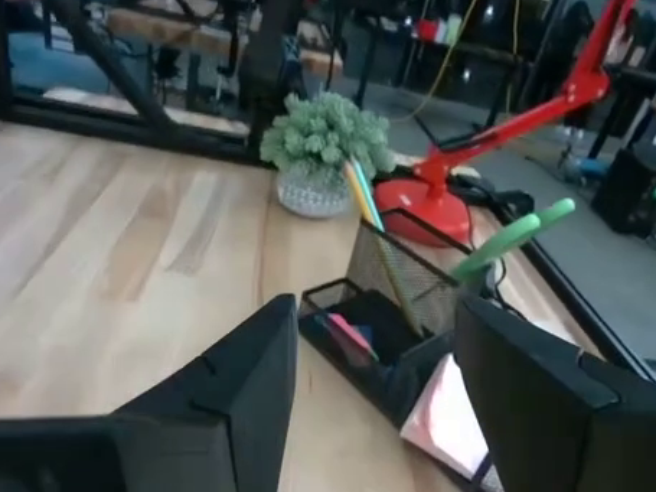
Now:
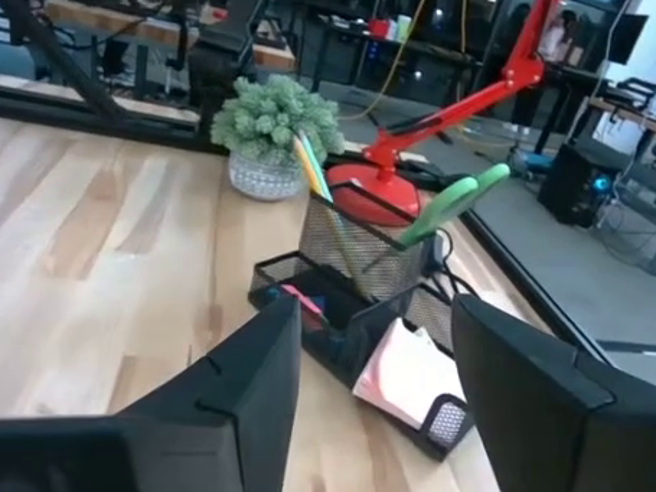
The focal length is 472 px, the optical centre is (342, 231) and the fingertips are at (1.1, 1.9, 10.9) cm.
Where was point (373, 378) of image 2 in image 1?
[423, 421]
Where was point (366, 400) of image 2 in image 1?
[415, 444]
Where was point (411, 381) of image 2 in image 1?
[464, 428]
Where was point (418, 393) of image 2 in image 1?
[470, 441]
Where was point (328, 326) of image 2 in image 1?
[376, 362]
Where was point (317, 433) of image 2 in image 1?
[362, 477]
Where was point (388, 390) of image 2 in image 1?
[438, 435]
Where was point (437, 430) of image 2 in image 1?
[490, 483]
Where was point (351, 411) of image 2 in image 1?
[397, 453]
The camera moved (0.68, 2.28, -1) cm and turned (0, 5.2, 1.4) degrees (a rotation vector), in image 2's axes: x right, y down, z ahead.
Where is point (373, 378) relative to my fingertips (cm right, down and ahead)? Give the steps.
Match in image 1: (423, 421)
Lens distortion: small
Without the rotation = (423, 421) rotated by (0, -5.2, -1.4) degrees = (384, 417)
Shift in y = 417 - 378 = 39 px
Pixels from centre = 417 - 231 = 186 px
Depth = (focal length * move down - pixels from centre * move ahead) / shift = (472 * 2.28 - 186 * (-1)) / 39 = (1076.16 - (-186)) / 39 = 1262.16 / 39 = 32.4 cm
Right of the camera = (x - centre x) * depth / focal length = (373 - 342) * 32.4 / 472 = 2.1 cm
Down from the camera = (y - centre y) * depth / focal length = (378 - 231) * 32.4 / 472 = 10.1 cm
From the fingertips = (right, down, depth) - fingertips = (2.1, 10.1, 32.4) - (1.1, 1.9, 10.9) = (1.0, 8.2, 21.5) cm
If I closed now, would that point be between the fingertips? no
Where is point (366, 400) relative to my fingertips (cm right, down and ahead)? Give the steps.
Match in image 1: (415, 444)
Lens distortion: small
Without the rotation = (415, 444) rotated by (0, -5.2, -1.4) degrees = (377, 440)
Shift in y = 440 - 400 = 40 px
Pixels from centre = 440 - 231 = 209 px
Depth = (focal length * move down - pixels from centre * move ahead) / shift = (472 * 2.28 - 209 * (-1)) / 40 = (1076.16 - (-209)) / 40 = 1285.16 / 40 = 32.1 cm
Right of the camera = (x - centre x) * depth / focal length = (366 - 342) * 32.1 / 472 = 1.6 cm
Down from the camera = (y - centre y) * depth / focal length = (400 - 231) * 32.1 / 472 = 11.5 cm
From the fingertips = (right, down, depth) - fingertips = (1.6, 11.5, 32.1) - (1.1, 1.9, 10.9) = (0.5, 9.6, 21.2) cm
If I closed now, would that point be between the fingertips? no
